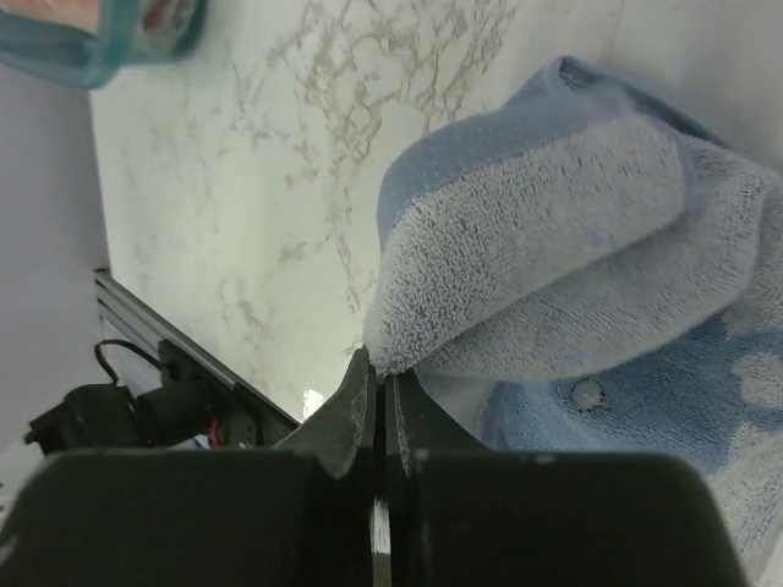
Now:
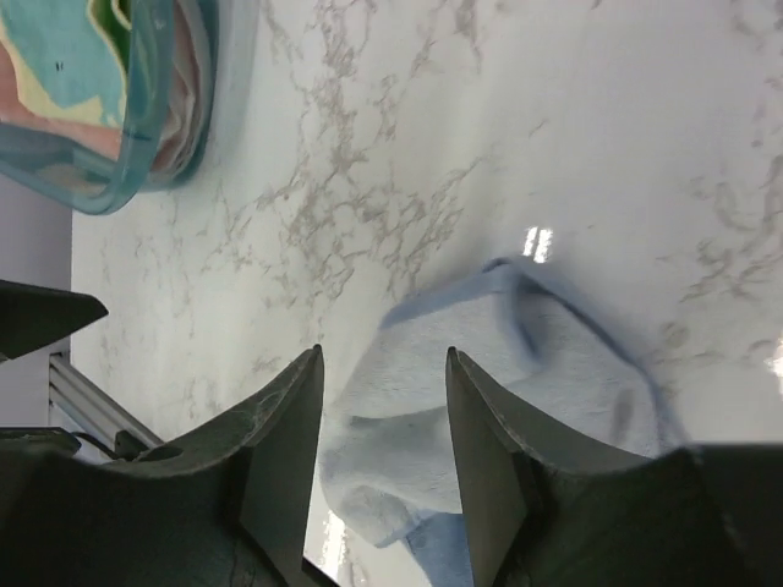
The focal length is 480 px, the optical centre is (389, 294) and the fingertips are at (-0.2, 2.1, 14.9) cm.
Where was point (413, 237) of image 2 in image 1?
[451, 63]
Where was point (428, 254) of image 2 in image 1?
[472, 82]
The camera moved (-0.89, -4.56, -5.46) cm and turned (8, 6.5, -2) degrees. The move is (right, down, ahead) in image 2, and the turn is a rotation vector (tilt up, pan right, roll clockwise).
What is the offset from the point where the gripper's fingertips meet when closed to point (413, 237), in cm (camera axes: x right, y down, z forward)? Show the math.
Same point in image 1: (451, 63)
Lens distortion: small
Corrected for the turn = (451, 63) rotated by (-8, -6.5, 2) degrees = (401, 144)
Shift in y = 144 - 237 = -93 px
Pixels from centre = 144 - 294 = -150 px
Depth = (focal length * move down - pixels from centre * move ahead) / shift = (480 * (-4.56) - (-150) * (-5.46)) / (-93) = (-2188.8 - 819) / (-93) = -3007.8 / (-93) = 32.3 cm
Right of the camera = (x - centre x) * depth / focal length = (413 - 389) * 32.3 / 480 = 1.6 cm
Down from the camera = (y - centre y) * depth / focal length = (237 - 294) * 32.3 / 480 = -3.8 cm
Offset = (right, down, depth) - fingertips = (1.6, -3.8, 32.3) - (-0.2, 2.1, 14.9) = (1.8, -5.9, 17.4) cm
Between the fingers? no
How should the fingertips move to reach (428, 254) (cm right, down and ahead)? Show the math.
Same point in image 1: (472, 82)
Lens distortion: small
Corrected for the turn = (472, 82) rotated by (-8, -6.5, 2) degrees = (420, 162)
Shift in y = 162 - 254 = -92 px
Pixels from centre = 162 - 294 = -132 px
Depth = (focal length * move down - pixels from centre * move ahead) / shift = (480 * (-4.56) - (-132) * (-5.46)) / (-92) = (-2188.8 - 720.72) / (-92) = -2909.52 / (-92) = 31.6 cm
Right of the camera = (x - centre x) * depth / focal length = (428 - 389) * 31.6 / 480 = 2.6 cm
Down from the camera = (y - centre y) * depth / focal length = (254 - 294) * 31.6 / 480 = -2.6 cm
Offset = (right, down, depth) - fingertips = (2.6, -2.6, 31.6) - (-0.2, 2.1, 14.9) = (2.8, -4.7, 16.7) cm
Between the fingers? no
